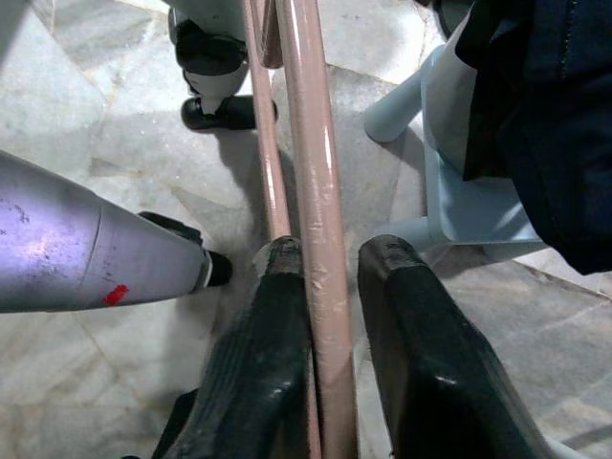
Is the gap between the camera and pixel (238, 229) smaller than 1600 mm? Yes or no?
yes
How much distance separates the camera from pixel (80, 301) in millimeters?
237 mm, roughly.
Find the depth of pixel (220, 59). Measure in millimeters.
It's roughly 411 mm from the lens.
